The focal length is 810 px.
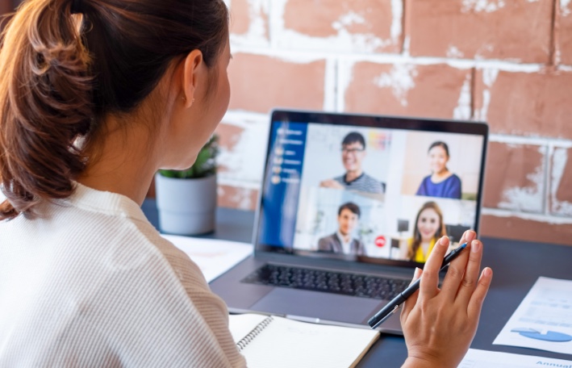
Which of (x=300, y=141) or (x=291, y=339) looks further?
(x=300, y=141)

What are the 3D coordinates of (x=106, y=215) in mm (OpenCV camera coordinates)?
(-174, 31, 783)

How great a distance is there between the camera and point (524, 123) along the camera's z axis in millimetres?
1476

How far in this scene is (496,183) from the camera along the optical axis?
152cm

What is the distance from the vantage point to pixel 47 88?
31.3 inches

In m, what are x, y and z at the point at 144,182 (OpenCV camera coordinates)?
(-0.16, 0.00, 0.89)

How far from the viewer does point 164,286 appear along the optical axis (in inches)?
29.3

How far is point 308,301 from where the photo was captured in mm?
1182

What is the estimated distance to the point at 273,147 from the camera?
141 centimetres

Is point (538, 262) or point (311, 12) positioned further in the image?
point (311, 12)

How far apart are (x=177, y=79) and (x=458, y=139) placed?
0.60 meters

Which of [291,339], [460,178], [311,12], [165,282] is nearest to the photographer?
[165,282]

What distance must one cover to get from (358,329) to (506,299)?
252 mm

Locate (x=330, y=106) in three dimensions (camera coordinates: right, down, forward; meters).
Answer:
(0.09, -0.15, 1.62)

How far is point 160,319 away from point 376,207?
665 millimetres

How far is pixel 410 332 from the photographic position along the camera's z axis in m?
0.92

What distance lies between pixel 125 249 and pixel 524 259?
831 millimetres

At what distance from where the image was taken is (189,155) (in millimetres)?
973

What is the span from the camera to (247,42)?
1.66 meters

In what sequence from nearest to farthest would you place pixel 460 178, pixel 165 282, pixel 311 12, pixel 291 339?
1. pixel 165 282
2. pixel 291 339
3. pixel 460 178
4. pixel 311 12

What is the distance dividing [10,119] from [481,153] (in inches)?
30.7

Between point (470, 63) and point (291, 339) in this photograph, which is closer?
point (291, 339)

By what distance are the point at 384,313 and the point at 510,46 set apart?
27.7 inches
